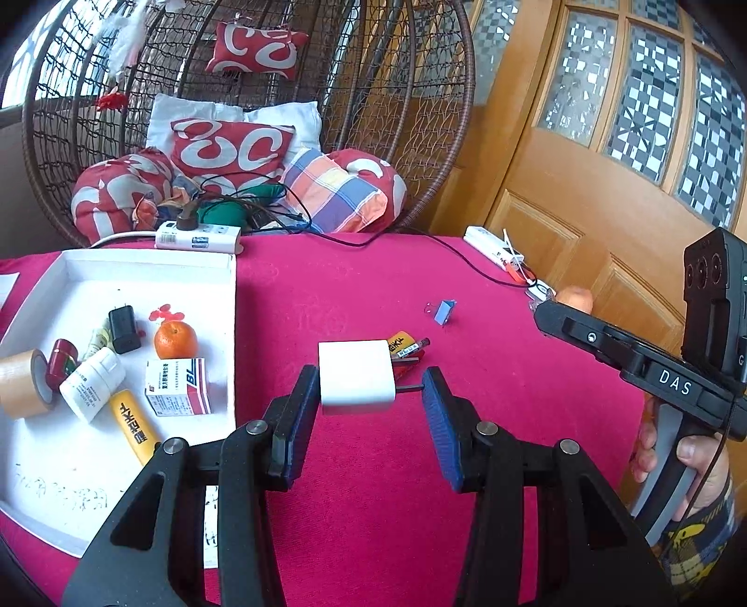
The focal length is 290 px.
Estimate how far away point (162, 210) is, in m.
0.393
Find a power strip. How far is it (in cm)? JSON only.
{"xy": [199, 236], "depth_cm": 33.2}
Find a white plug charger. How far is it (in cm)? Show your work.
Pixel: (356, 376)
Endpoints: (320, 378), (393, 374)
Span in the image = sqrt((393 - 320)**2 + (378 - 374)**2) = 73 px
Actual span ~ 2.8 cm
Distance = focal length * actual span / span in the image = 290 * 2.8 / 73 = 11.1 cm
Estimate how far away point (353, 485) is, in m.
0.186
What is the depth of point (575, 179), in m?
0.449
